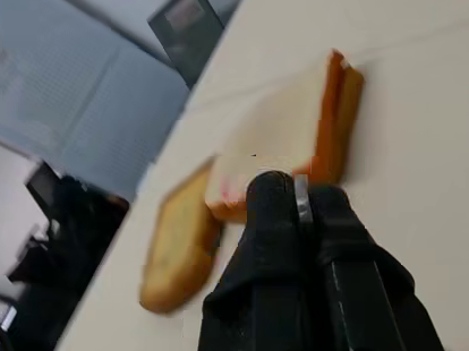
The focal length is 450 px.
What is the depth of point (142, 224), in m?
0.563
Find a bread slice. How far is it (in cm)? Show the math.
Pixel: (184, 242)
Edges: (166, 312), (205, 164)
Span in the image = sqrt((205 - 166)**2 + (312 - 164)**2) = 153 px
Real span ~ 13.9 cm
Depth = focal length * real span / span in the image = 450 * 13.9 / 153 = 40.9 cm
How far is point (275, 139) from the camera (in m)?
0.313
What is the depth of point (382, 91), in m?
0.295
